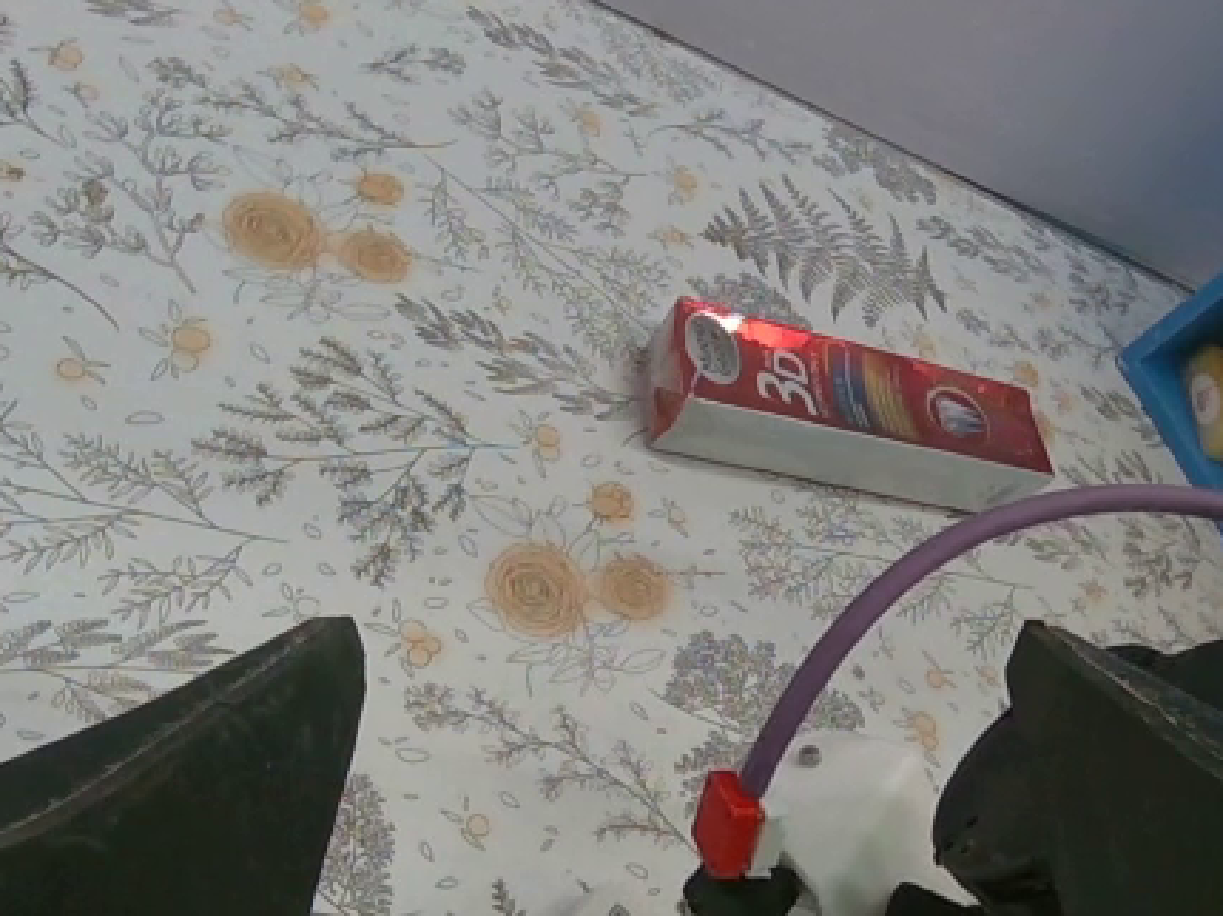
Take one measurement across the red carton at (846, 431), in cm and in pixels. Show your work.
Real size ≈ 6.7 cm
Endpoints: (835, 486), (864, 347)
Size in the image = √((864 - 835)² + (486 - 347)²) = 142 px
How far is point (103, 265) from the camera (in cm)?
40.8
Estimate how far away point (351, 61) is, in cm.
51.4
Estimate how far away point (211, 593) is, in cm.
36.9
